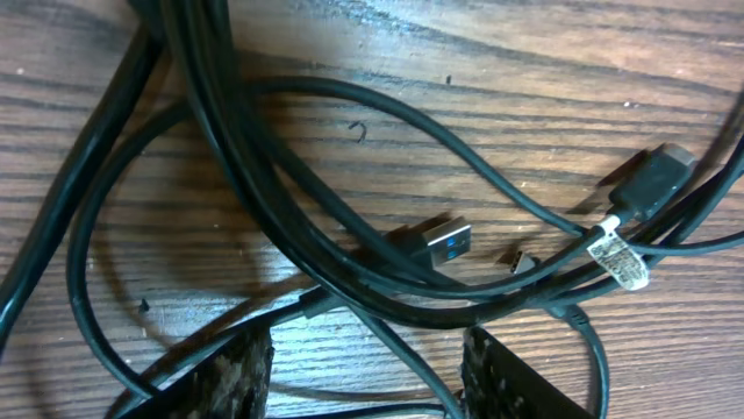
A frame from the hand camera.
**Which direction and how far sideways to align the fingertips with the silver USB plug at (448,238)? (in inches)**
0.8 in to the right.

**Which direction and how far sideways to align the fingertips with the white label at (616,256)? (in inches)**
2.8 in to the right.

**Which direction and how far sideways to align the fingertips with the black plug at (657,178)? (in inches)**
3.3 in to the right.

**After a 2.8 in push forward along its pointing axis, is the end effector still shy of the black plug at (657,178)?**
Nope.

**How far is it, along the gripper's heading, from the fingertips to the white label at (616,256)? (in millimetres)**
20 mm.

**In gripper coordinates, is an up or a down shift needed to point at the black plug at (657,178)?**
Up.

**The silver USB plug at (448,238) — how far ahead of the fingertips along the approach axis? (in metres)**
0.019 m.

